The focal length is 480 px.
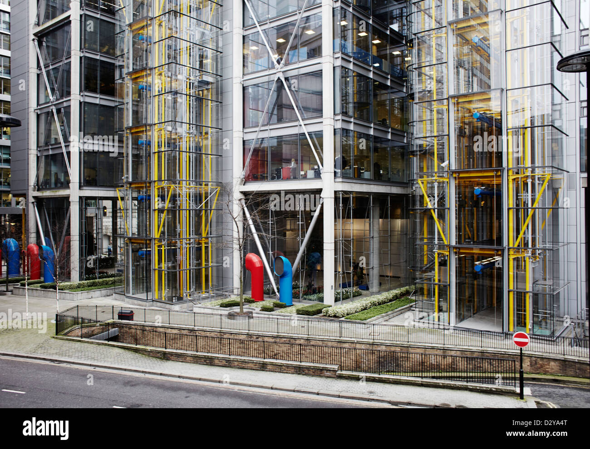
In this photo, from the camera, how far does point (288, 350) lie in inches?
728

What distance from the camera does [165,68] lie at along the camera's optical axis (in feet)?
92.5

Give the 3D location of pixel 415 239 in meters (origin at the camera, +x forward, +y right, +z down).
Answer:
(29.08, 7.29, 0.92)

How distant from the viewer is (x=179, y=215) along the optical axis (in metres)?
28.3

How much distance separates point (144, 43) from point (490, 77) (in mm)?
20194

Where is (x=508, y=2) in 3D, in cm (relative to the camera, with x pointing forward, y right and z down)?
(2050, 910, -944)

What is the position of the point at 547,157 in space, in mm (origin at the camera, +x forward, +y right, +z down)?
(20188, 10572, -2821)

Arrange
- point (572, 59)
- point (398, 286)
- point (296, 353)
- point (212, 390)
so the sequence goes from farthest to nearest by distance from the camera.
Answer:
1. point (398, 286)
2. point (296, 353)
3. point (212, 390)
4. point (572, 59)

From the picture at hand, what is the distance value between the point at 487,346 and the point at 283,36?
1981 cm

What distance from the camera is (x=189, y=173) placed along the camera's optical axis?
28.9 m

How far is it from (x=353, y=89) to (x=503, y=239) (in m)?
11.9

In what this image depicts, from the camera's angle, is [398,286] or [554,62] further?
[398,286]

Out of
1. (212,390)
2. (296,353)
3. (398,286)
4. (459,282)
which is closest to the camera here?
(212,390)

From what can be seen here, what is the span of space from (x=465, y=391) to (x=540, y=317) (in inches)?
269

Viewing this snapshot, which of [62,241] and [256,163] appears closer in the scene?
[256,163]

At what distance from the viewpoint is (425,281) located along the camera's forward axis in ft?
74.9

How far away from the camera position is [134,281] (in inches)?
1178

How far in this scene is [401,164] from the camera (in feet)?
104

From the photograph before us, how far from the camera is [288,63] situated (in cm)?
2739

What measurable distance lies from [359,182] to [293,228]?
4.56m

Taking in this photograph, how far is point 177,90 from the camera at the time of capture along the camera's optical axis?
93.2ft

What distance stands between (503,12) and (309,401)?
17757mm

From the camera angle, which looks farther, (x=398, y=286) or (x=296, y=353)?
(x=398, y=286)
